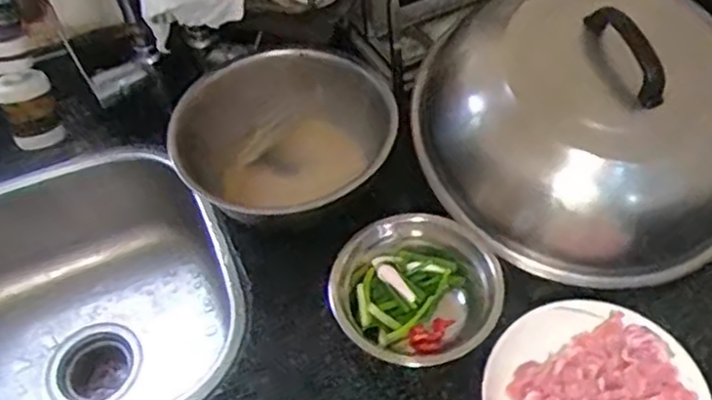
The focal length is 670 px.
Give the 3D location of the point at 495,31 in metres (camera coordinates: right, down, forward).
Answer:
(0.141, -0.169, 0.675)

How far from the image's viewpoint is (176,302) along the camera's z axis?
868mm

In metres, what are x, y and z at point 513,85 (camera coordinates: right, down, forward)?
(0.161, -0.117, 0.682)

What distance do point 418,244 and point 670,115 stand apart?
25.9cm

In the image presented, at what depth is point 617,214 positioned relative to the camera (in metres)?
0.629

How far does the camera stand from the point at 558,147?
643mm

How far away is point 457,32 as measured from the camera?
71.6 cm

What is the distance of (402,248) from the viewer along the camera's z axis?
654 millimetres

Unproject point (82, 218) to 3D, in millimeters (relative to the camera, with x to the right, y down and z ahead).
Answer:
(-353, 23, 880)

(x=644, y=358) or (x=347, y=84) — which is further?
(x=347, y=84)

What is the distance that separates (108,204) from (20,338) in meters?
0.191

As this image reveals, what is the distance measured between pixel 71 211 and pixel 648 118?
69.0 cm

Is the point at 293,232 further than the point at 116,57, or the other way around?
the point at 116,57

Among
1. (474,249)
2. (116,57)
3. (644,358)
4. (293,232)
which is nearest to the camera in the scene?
(644,358)

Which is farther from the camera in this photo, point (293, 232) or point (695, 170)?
point (293, 232)

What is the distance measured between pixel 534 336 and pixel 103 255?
0.570 metres

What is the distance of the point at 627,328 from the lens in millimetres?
601

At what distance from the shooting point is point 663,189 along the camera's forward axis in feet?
2.017

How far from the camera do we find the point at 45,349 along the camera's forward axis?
827 millimetres

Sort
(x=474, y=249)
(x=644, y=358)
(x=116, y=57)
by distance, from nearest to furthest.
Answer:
(x=644, y=358), (x=474, y=249), (x=116, y=57)

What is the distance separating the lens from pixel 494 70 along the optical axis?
68.6 cm

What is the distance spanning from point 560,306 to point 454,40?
300mm

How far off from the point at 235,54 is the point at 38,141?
0.291 meters
